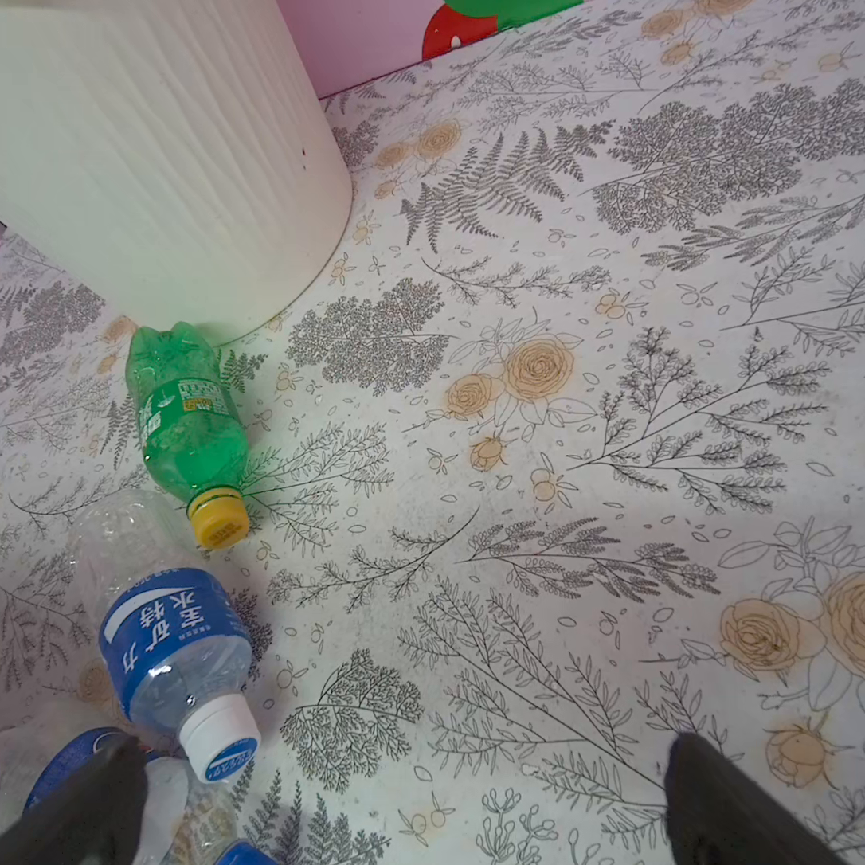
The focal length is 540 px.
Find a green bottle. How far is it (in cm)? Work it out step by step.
Pixel: (194, 443)
Opposite edges: (141, 446), (241, 424)
Apparent span = √((241 - 141)² + (446 - 424)²) = 102 px
Real span ≈ 5.9 cm
Depth = focal length · real span / apparent span = 540 · 5.9 / 102 = 31.2 cm
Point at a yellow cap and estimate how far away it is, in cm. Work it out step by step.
Pixel: (221, 522)
Opposite edges: (209, 489), (228, 546)
Apparent span = √((228 - 209)² + (546 - 489)²) = 60 px
Real span ≈ 3.2 cm
Depth = focal length · real span / apparent span = 540 · 3.2 / 60 = 28.8 cm
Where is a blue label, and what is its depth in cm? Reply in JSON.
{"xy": [173, 608], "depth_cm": 25.6}
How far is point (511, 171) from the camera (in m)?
0.382
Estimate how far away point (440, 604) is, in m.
0.266
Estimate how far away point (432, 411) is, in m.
0.319
